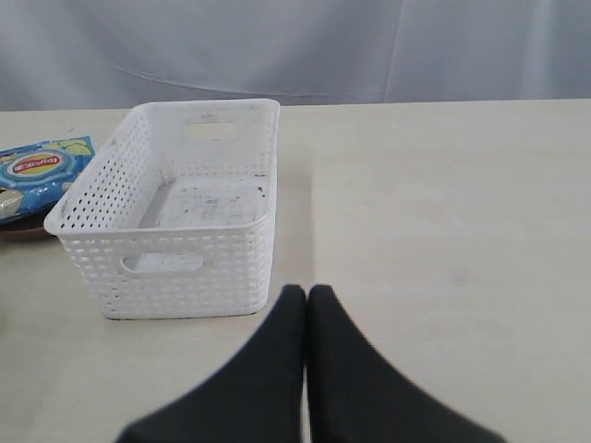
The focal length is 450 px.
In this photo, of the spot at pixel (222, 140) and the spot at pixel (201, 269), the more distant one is the spot at pixel (222, 140).
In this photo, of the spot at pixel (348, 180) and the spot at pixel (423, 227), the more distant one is the spot at pixel (348, 180).
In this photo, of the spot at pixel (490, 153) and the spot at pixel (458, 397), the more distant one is the spot at pixel (490, 153).
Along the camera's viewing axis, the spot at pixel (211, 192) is 48.7 cm out.
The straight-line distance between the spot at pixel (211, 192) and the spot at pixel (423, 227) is 22.1 cm.
